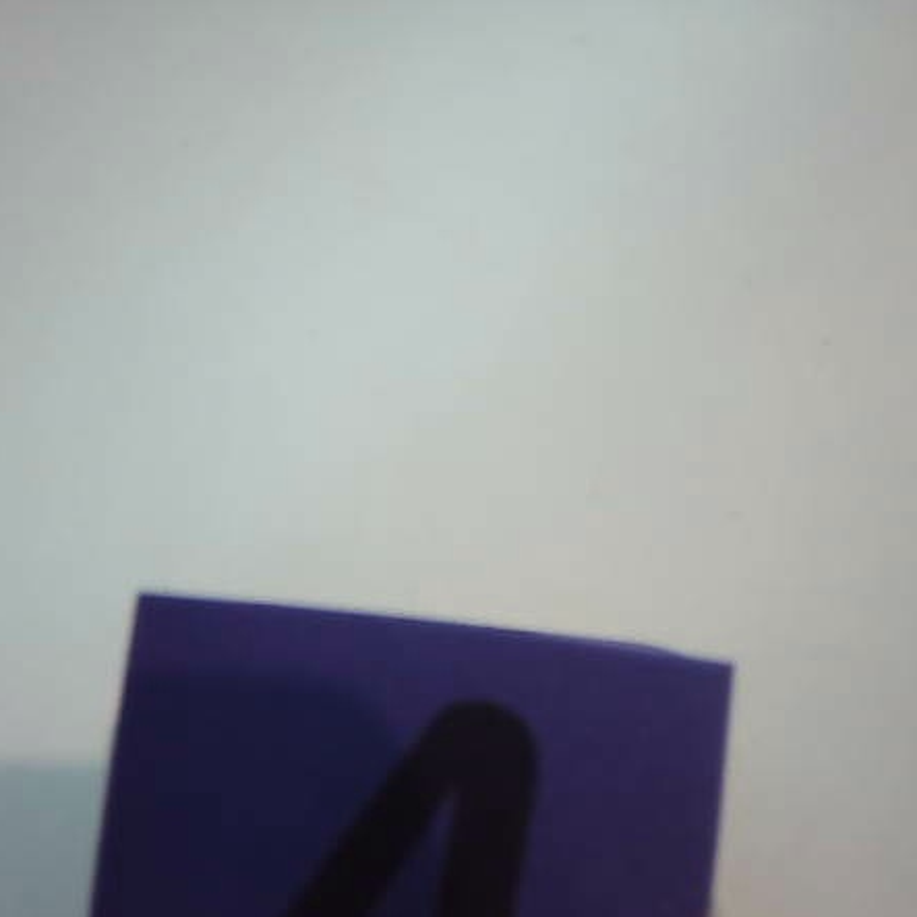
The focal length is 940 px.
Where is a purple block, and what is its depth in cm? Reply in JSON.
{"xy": [365, 804], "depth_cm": 7.4}
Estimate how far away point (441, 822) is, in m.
0.074
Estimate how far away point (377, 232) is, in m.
0.233
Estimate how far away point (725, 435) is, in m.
0.229
